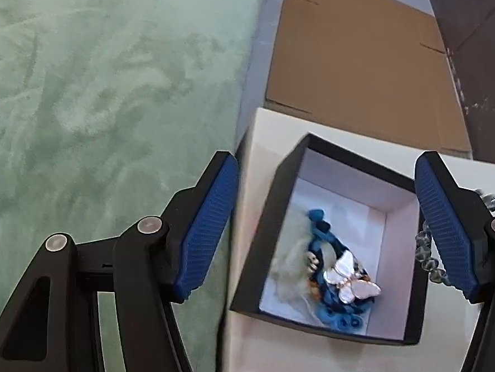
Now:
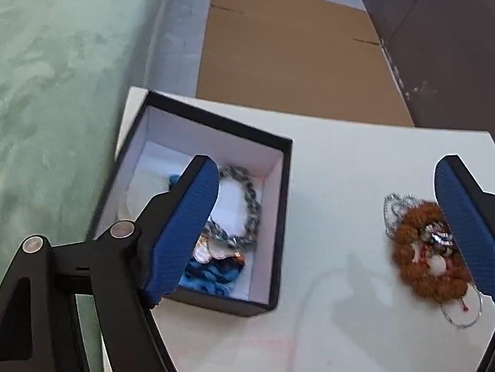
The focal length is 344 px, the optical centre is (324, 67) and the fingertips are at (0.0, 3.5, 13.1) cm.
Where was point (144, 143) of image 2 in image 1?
[296, 180]
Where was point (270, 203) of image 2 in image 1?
[400, 242]
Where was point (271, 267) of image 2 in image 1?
[408, 305]
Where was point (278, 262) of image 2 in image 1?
[421, 302]
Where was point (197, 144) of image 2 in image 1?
[336, 181]
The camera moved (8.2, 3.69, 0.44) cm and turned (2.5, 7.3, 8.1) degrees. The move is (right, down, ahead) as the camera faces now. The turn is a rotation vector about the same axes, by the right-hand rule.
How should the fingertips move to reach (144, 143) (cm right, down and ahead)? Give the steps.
Same point in image 1: (296, 180)
Lens distortion: too large to triangulate
Depth ≈ 22.6 cm
Right of the camera ≈ -13.3 cm
Down from the camera ≈ 5.6 cm
Offset = (right, down, depth) - fingertips = (-13.3, 5.6, 22.6) - (0.0, 3.5, 13.1) = (-13.3, 2.1, 9.5) cm
Between the fingers? no
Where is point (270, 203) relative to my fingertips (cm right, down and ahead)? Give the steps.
Same point in image 1: (400, 242)
Lens distortion: too large to triangulate
Depth ≈ 21.4 cm
Right of the camera ≈ -3.6 cm
Down from the camera ≈ 9.0 cm
Offset = (right, down, depth) - fingertips = (-3.6, 9.0, 21.4) - (0.0, 3.5, 13.1) = (-3.6, 5.5, 8.3) cm
Between the fingers? no
